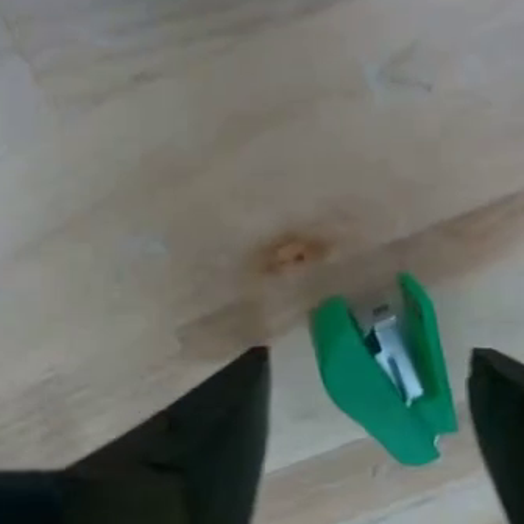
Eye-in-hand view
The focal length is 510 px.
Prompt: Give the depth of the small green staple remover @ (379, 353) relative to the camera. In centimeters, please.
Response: Close to 11.2 cm.

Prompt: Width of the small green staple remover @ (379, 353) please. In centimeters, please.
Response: Approximately 2.7 cm.

